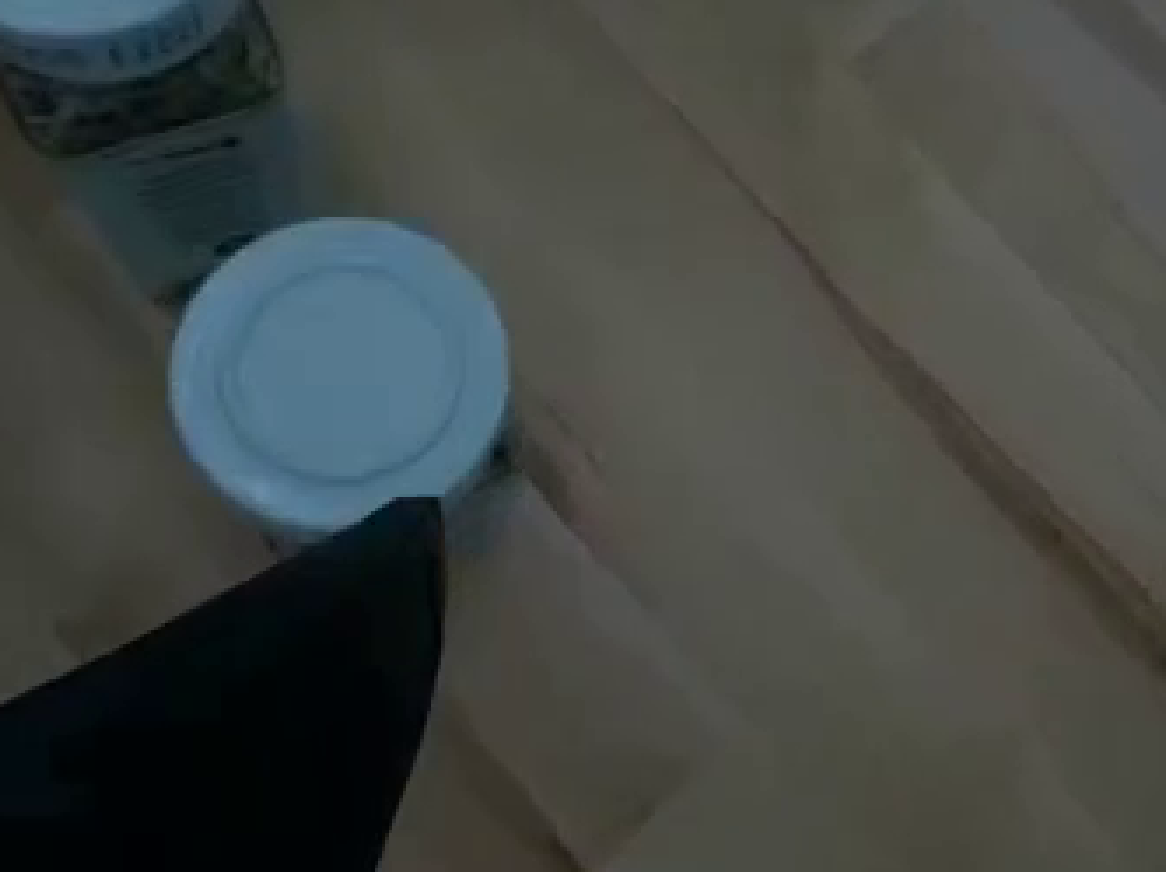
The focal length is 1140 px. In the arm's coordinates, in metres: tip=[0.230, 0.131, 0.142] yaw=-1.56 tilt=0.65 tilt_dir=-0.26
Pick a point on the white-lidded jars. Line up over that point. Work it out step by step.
White-lidded jars: at (337, 372)
Going straight down, the gripper lands at: (638, 605)
Offset right in the picture: about -0.055 m
Offset up in the picture: about 0.027 m
Picture right, in the arm's axes = (cos(yaw), sin(yaw)) = (cos(-1.56), sin(-1.56)) = (0.011, -1.000)
Picture up, in the arm's axes = (-sin(yaw), cos(yaw)) = (1.000, 0.011)
Move = offset right * picture right + offset up * picture up = -0.055 * (0.011, -1.000) + 0.027 * (1.000, 0.011) = (0.026, 0.055) m
Target = tip + move = (0.230, 0.131) + (0.026, 0.055) = (0.256, 0.186) m
Length of the move = sqrt(0.026^2 + 0.055^2) = 0.061 m
Lined up already (within 0.02 m)? 0.061 >= 0.02, so no
